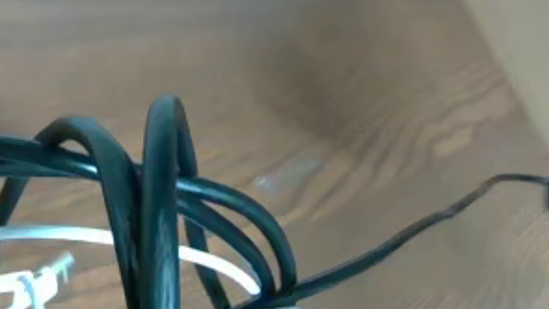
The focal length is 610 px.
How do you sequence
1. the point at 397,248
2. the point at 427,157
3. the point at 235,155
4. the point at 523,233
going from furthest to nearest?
the point at 523,233 → the point at 427,157 → the point at 397,248 → the point at 235,155

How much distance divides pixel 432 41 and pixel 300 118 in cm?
31.5

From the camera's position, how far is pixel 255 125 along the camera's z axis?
533mm

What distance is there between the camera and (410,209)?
0.635 meters

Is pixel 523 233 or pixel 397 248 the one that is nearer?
pixel 397 248

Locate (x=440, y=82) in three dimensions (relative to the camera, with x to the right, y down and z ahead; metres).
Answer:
(0.195, -0.087, 0.785)

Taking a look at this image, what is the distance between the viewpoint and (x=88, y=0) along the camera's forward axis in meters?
0.461

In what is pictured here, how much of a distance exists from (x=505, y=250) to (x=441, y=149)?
0.425 ft

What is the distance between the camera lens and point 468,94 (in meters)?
0.824

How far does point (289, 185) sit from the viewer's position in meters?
0.532

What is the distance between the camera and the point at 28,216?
0.356m

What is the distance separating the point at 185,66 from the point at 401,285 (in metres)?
0.279

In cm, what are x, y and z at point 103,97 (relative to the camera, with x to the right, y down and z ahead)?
(-12.7, -4.2, 43.4)

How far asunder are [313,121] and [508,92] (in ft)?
1.404

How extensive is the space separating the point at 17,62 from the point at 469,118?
0.575 meters

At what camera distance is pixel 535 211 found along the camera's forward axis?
0.810 meters

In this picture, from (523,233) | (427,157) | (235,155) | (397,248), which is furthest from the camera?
(523,233)

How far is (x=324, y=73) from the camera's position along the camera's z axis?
2.075 ft

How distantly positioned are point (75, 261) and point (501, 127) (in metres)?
0.635

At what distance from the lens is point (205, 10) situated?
21.67 inches

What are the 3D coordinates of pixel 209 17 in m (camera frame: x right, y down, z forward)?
(-0.061, -0.124, 0.550)
